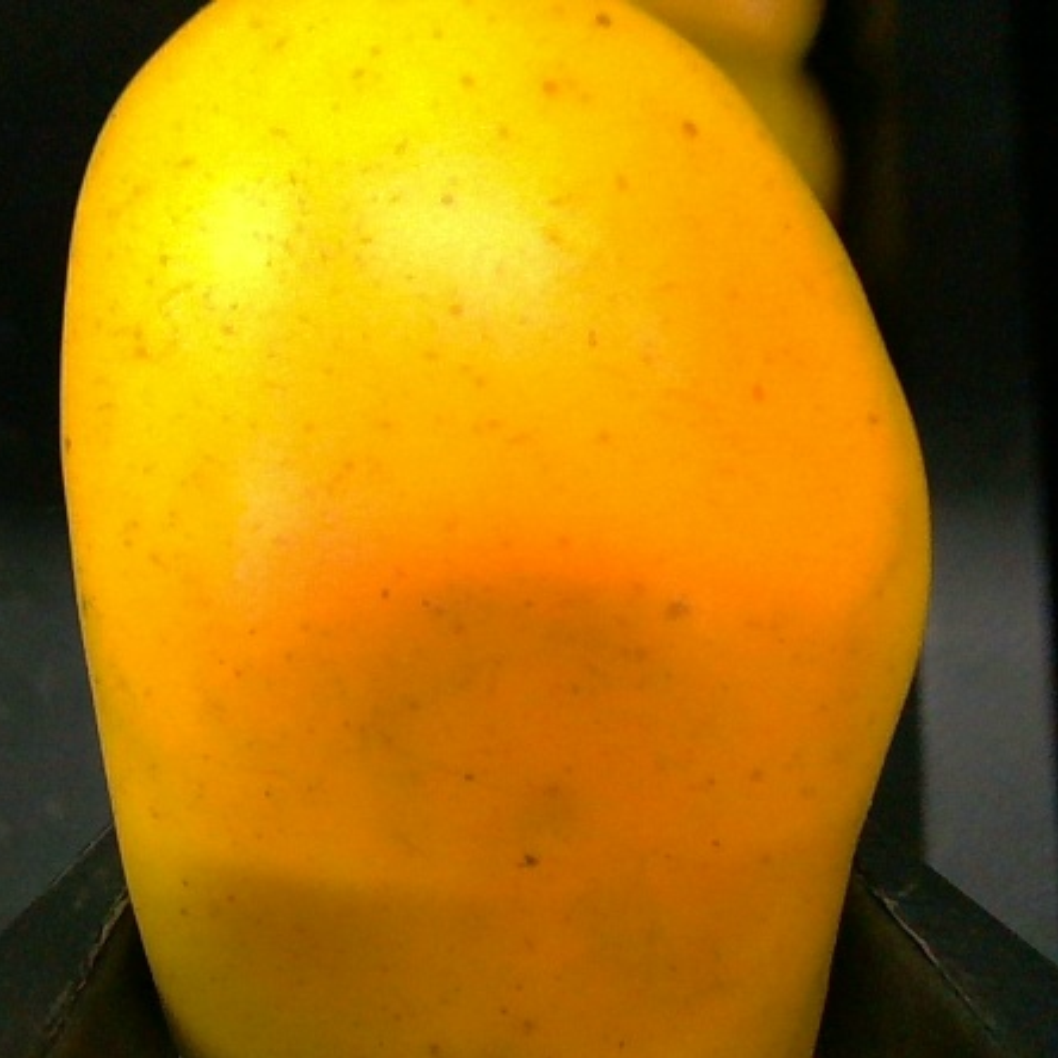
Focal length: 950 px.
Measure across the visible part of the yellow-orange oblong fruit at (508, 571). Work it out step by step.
Real size ≈ 6.0 cm
Edges: (77, 571), (925, 571)
Size in the image = 925 - 77 = 848 px
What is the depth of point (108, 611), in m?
0.064
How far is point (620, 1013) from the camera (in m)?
0.064
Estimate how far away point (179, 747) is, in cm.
6.3
